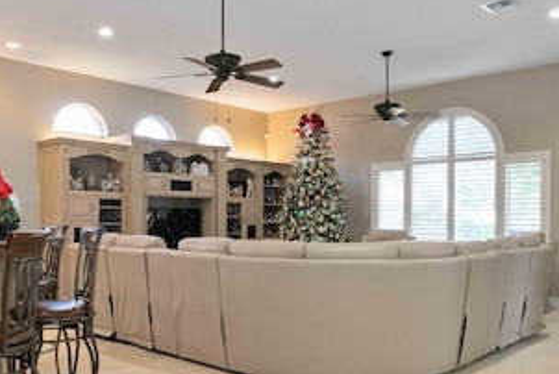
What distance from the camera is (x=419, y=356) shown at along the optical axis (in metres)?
4.03

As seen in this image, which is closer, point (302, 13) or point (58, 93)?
point (302, 13)

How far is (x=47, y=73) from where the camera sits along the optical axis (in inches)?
297

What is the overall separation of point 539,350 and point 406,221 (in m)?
4.17

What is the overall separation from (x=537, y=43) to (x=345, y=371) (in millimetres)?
5187

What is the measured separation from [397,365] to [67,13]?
4715mm

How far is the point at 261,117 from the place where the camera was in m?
11.2

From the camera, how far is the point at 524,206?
816 centimetres

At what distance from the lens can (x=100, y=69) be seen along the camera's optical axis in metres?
7.80

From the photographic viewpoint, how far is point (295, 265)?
390 centimetres

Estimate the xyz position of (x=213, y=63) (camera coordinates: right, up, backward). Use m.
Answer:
(-0.63, 1.11, -5.10)

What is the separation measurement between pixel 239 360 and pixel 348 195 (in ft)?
20.2

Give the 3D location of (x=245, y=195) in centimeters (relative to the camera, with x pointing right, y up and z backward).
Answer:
(-67, -18, -1010)

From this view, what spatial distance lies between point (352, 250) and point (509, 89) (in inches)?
218

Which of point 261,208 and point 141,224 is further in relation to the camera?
point 261,208

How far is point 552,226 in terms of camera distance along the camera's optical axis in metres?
7.90

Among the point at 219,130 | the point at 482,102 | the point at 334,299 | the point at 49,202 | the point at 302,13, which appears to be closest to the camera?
the point at 334,299

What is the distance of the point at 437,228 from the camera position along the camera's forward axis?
8.96 metres

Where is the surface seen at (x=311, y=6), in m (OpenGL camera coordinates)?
(0.29, 1.81, -5.81)

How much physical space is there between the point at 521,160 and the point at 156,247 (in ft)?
18.8

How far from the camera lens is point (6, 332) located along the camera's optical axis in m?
2.09

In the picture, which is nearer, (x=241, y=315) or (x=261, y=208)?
(x=241, y=315)

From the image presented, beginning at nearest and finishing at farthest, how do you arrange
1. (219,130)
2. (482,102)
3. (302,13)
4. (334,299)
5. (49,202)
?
1. (334,299)
2. (302,13)
3. (49,202)
4. (482,102)
5. (219,130)
